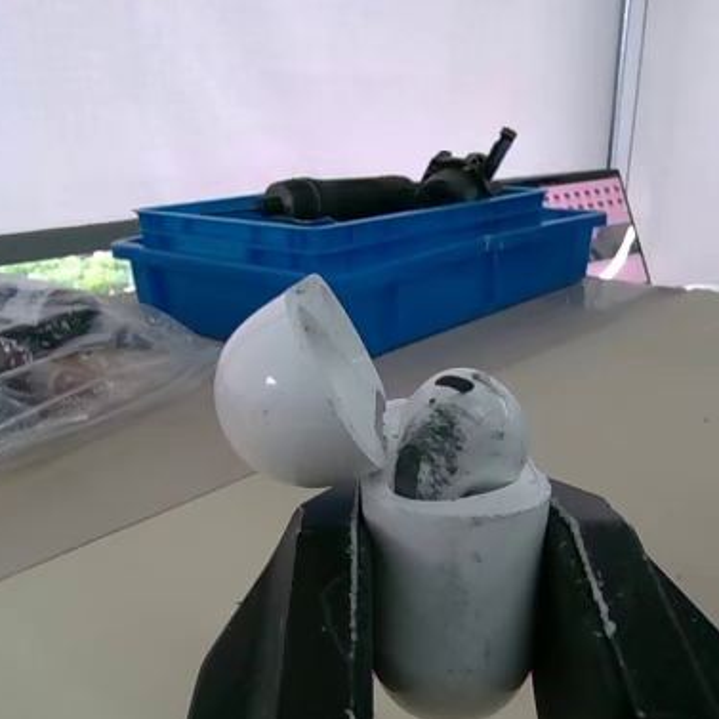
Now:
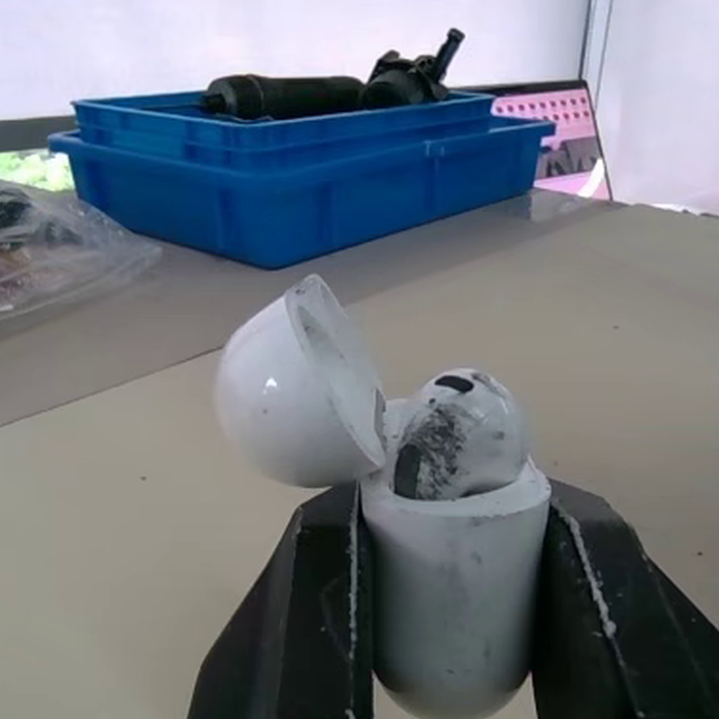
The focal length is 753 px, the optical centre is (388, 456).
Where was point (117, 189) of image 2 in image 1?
[182, 294]
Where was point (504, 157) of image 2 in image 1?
[557, 248]
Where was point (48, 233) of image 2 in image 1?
[121, 340]
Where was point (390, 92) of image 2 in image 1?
[445, 190]
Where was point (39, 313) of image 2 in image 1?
[111, 421]
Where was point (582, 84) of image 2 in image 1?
[614, 173]
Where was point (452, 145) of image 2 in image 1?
[510, 239]
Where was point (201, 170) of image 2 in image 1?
[268, 273]
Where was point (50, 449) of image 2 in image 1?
[139, 572]
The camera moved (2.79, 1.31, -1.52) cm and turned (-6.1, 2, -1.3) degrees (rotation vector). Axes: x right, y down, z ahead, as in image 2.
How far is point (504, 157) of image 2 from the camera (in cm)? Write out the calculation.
Same point in image 1: (557, 248)
Lens distortion: small
Without the rotation = (557, 248) rotated by (6.1, -2, 1.3) degrees = (541, 164)
Parallax in x = 541 - 504 = 37 px
Pixels from centre = 541 - 388 = 153 px
Depth = (focal length * move right - pixels from centre * move ahead) / parallax = (753 * 2.79 - 153 * (-1.52)) / 37 = (2100.87 - (-232.56)) / 37 = 2333.43 / 37 = 63.1 cm
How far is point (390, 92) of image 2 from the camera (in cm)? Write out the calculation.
Same point in image 1: (445, 190)
Lens distortion: small
Without the rotation = (445, 190) rotated by (6.1, -2, 1.3) degrees = (428, 98)
Parallax in x = 428 - 390 = 38 px
Pixels from centre = 428 - 388 = 40 px
Depth = (focal length * move right - pixels from centre * move ahead) / parallax = (753 * 2.79 - 40 * (-1.52)) / 38 = (2100.87 - (-60.8)) / 38 = 2161.67 / 38 = 56.9 cm
